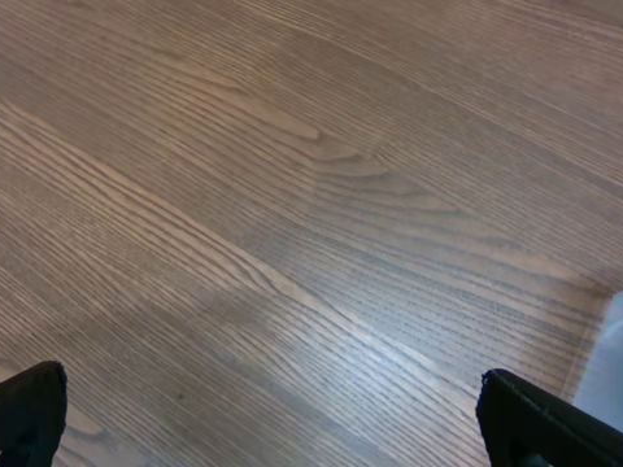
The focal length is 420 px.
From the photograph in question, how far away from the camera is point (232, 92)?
36.7 centimetres

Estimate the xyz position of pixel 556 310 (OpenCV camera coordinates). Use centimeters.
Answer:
(18.5, 5.9, 33.6)

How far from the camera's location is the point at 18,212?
1.048ft

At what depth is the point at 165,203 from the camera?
1.091 ft

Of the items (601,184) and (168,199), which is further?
(601,184)

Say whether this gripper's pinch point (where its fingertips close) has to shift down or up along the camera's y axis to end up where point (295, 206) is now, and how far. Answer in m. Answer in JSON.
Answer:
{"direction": "up", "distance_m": 0.055}

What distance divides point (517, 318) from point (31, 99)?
441 mm

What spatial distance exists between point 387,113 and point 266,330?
8.34 inches

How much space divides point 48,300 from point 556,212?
0.408 metres

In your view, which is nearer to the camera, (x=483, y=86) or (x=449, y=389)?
(x=449, y=389)

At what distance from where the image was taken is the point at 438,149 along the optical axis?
368 millimetres

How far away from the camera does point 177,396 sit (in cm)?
29.2

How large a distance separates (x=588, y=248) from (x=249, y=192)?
27.5 cm

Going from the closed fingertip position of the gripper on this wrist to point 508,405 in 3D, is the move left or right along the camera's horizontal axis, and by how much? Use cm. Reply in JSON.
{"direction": "right", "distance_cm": 4.8}

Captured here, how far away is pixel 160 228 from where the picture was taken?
1.068 feet

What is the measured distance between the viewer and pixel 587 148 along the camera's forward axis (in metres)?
0.381

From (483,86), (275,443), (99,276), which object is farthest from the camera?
(483,86)

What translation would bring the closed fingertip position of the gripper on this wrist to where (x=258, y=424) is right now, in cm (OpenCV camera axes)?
(-2.8, 10.0, 19.7)

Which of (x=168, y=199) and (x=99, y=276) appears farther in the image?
(x=168, y=199)

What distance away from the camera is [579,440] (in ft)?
0.225

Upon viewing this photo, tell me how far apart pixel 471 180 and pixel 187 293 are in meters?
0.248

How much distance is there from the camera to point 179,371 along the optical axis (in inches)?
11.68

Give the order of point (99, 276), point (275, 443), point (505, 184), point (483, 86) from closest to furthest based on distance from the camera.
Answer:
point (275, 443) < point (99, 276) < point (505, 184) < point (483, 86)

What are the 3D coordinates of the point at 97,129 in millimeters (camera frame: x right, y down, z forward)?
(-183, -90, 346)

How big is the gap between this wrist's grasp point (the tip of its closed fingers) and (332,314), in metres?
0.227

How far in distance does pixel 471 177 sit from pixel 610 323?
0.150 meters

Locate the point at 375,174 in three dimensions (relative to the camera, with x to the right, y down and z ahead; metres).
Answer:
(0.052, -0.049, 0.356)
